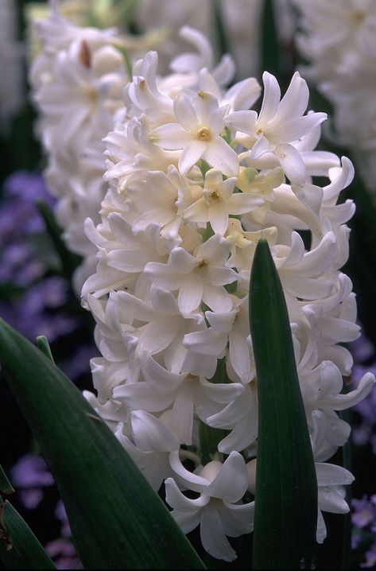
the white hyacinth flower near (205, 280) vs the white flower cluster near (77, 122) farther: the white flower cluster
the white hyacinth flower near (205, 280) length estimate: 15.5 cm
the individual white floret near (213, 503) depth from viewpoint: 34.1 cm
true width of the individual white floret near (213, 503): 2.8 cm
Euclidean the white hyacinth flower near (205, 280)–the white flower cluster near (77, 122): 17.4 cm
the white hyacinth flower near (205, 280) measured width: 7.7 cm
